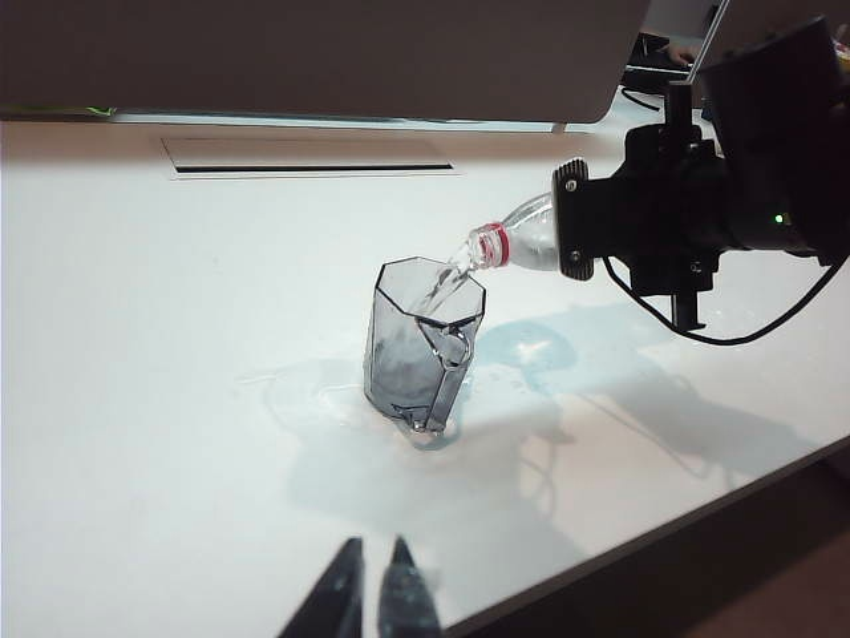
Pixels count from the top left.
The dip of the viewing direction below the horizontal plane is 35 degrees.
